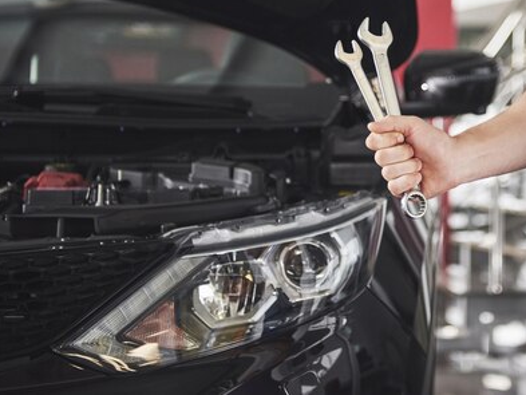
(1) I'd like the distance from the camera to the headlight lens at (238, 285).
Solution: 1.972m
